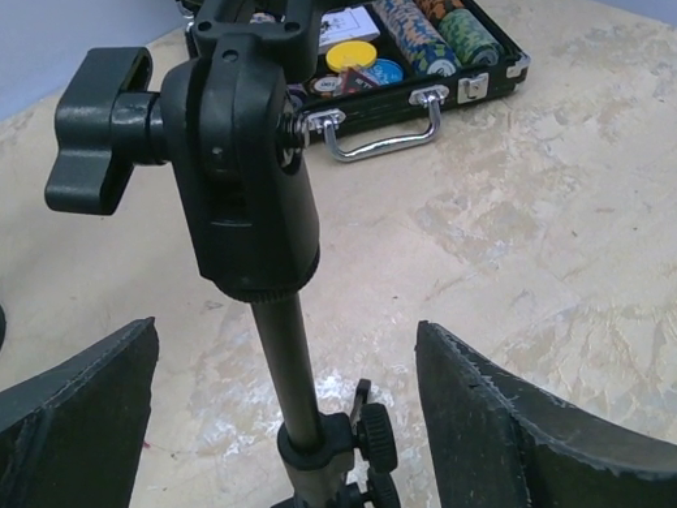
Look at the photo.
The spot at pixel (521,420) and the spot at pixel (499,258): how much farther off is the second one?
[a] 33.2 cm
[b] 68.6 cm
a
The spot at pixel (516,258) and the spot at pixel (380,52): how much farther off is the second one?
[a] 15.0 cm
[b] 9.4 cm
a
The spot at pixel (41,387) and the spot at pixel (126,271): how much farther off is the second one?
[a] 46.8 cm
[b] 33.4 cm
b
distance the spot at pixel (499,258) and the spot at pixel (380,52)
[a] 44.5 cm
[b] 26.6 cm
b
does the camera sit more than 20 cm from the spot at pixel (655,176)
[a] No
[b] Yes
b
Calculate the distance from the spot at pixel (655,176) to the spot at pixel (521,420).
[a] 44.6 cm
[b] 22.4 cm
a
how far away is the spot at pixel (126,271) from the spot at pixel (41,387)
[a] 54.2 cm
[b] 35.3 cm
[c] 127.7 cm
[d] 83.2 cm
b
